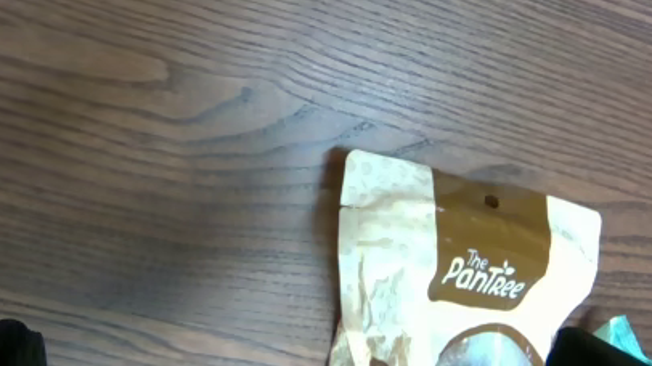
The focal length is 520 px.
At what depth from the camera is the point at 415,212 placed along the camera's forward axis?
0.783ft

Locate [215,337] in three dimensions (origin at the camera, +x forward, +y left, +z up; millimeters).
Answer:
(259, 55, -77)

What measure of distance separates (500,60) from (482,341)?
0.467 feet

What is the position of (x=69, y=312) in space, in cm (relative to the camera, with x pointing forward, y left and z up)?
(24.2, 12.3, -6.2)

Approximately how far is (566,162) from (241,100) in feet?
0.57

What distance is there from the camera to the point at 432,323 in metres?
0.24

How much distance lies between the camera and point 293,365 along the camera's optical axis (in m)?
0.27

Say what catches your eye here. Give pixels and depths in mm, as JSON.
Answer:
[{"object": "tan Pantree pouch", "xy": [463, 299], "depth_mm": 247}]

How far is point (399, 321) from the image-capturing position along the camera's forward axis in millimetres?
231

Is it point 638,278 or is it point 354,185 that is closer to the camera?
point 354,185

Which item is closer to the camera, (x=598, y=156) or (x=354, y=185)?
(x=354, y=185)

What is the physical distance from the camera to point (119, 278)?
245 millimetres

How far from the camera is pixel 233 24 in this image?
241 mm

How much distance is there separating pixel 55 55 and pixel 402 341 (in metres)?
0.20

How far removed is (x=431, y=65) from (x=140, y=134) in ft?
0.48

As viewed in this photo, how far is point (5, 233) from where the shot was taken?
0.23m

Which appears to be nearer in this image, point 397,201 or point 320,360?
point 397,201

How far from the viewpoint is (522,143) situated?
280 millimetres
